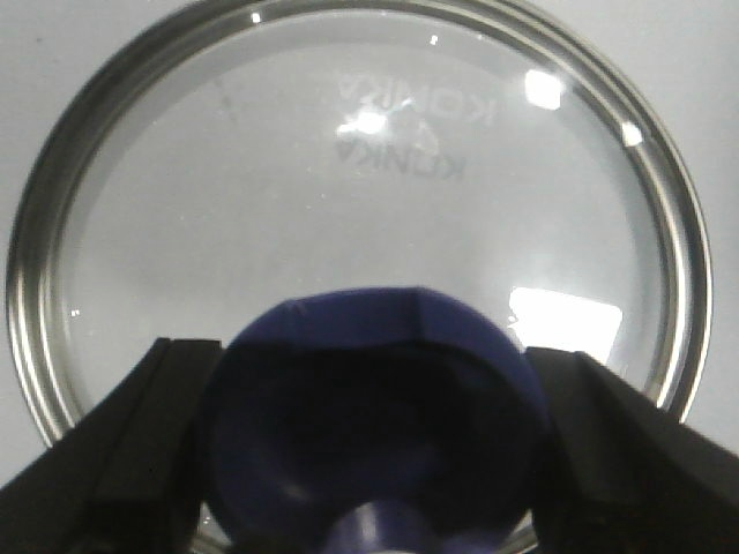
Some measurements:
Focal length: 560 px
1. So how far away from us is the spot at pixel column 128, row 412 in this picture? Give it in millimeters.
From the lens, the spot at pixel column 128, row 412 is about 86 mm away.
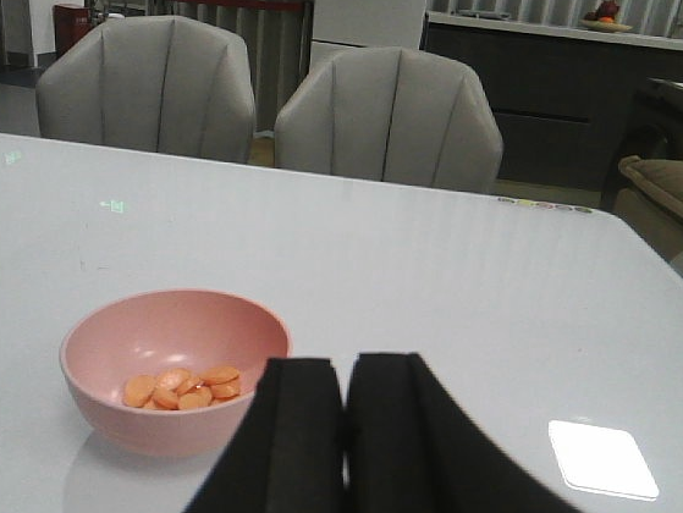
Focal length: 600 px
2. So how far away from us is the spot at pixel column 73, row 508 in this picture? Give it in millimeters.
From the lens, the spot at pixel column 73, row 508 is about 319 mm away.
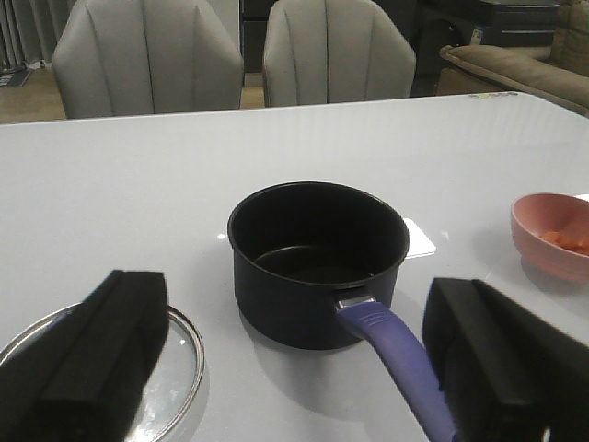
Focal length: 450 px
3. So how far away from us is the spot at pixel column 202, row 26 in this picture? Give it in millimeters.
From the lens, the spot at pixel column 202, row 26 is about 1233 mm away.
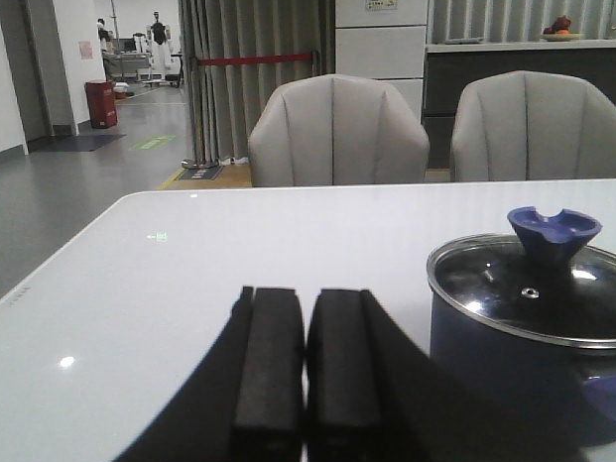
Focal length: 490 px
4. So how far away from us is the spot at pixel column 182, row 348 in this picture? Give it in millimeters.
From the lens, the spot at pixel column 182, row 348 is about 453 mm away.
